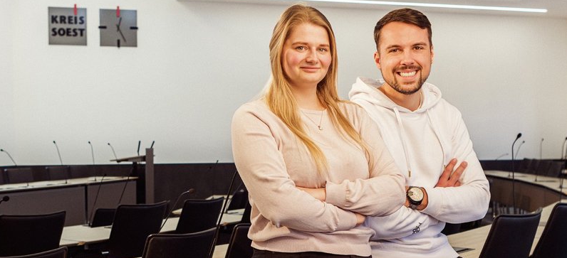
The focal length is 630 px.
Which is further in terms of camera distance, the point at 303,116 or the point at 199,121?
the point at 199,121

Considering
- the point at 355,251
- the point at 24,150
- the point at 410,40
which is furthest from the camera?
the point at 24,150

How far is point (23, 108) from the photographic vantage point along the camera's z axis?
10.9 metres

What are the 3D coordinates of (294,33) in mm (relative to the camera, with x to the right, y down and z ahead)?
(32, -280, 1832)

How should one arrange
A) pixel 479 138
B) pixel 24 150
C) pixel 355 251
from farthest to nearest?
pixel 479 138 > pixel 24 150 > pixel 355 251

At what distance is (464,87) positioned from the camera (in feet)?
42.0

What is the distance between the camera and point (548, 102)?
13286mm

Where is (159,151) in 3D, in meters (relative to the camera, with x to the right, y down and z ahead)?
(-2.25, 0.41, 11.37)

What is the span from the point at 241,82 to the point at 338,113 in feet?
32.5

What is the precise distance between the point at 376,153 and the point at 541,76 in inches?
488

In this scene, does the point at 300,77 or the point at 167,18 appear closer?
the point at 300,77

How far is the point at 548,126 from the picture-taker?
13343 mm

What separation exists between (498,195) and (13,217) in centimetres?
795

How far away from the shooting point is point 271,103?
1.81m

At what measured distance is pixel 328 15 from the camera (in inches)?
475

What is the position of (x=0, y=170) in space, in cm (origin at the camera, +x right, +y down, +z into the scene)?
(-411, 61, 907)

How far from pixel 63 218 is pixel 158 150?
664 centimetres

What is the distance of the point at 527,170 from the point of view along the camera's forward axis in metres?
11.8

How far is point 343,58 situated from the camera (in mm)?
12122

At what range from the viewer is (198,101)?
11.5 meters

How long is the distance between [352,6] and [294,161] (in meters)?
10.6

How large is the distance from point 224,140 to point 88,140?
243cm

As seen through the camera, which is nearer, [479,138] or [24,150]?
[24,150]
